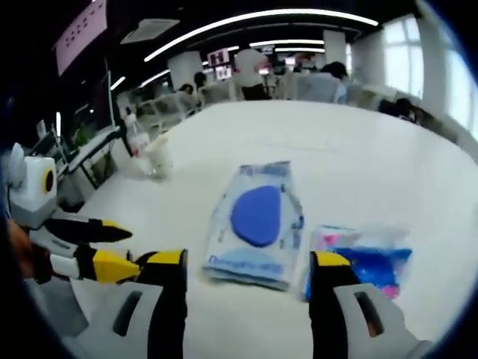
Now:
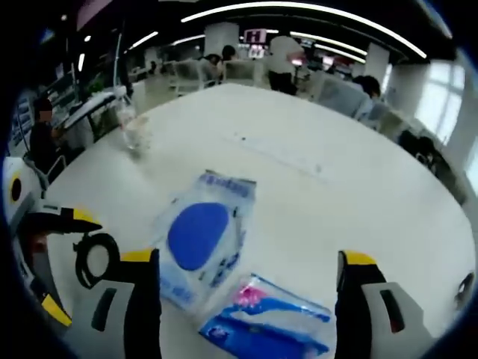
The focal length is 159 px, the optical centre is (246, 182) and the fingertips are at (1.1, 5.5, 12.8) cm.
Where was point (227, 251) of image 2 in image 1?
[292, 217]
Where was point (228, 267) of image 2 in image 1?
[300, 228]
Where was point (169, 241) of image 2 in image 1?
[235, 228]
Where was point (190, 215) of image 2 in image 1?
[246, 201]
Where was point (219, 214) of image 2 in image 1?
[270, 193]
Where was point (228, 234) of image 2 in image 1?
[285, 205]
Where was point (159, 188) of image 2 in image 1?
[200, 193]
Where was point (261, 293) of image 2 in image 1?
[338, 236]
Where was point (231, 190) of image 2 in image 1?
[271, 174]
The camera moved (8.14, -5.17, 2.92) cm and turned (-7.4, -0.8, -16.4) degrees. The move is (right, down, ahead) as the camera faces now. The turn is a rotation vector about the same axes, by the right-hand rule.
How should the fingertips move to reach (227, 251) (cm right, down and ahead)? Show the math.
Same point in image 1: (292, 217)
Lens distortion: small
Without the rotation = (292, 217) rotated by (7.4, 0.8, 16.4) degrees = (285, 208)
Shift in x = 285 - 227 = 58 px
Pixels from centre = 285 - 246 = 39 px
Depth = (focal length * move right - pixels from centre * move ahead) / shift = (159 * 8.14 - 39 * 2.92) / 58 = (1294.26 - 113.88) / 58 = 1180.38 / 58 = 20.4 cm
Right of the camera ≈ -2.7 cm
Down from the camera ≈ 9.6 cm
Offset = (right, down, depth) - fingertips = (-2.7, 9.6, 20.4) - (1.1, 5.5, 12.8) = (-3.8, 4.1, 7.6) cm
If I closed now, would that point be between the fingertips? no
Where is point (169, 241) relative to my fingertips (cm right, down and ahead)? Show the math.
Same point in image 1: (235, 228)
Lens distortion: too large to triangulate
Estimated depth ≈ 19.0 cm
Right of the camera ≈ -10.8 cm
Down from the camera ≈ 8.3 cm
Offset = (right, down, depth) - fingertips = (-10.8, 8.3, 19.0) - (1.1, 5.5, 12.8) = (-11.9, 2.8, 6.2) cm
If I closed now, would that point be between the fingertips? no
